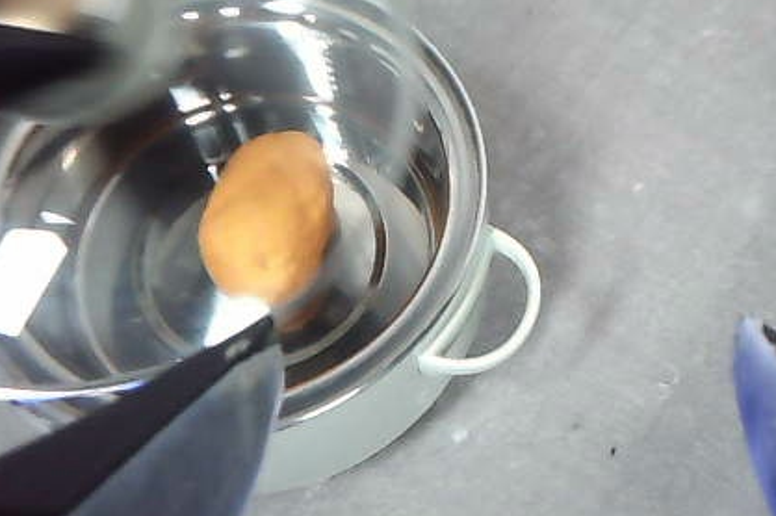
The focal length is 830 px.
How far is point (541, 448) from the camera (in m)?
0.465
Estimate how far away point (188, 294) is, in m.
0.456
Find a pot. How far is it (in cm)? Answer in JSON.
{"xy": [468, 169], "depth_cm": 39.2}
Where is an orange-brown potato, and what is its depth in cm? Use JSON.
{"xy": [270, 219], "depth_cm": 40.4}
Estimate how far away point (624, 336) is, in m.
0.498
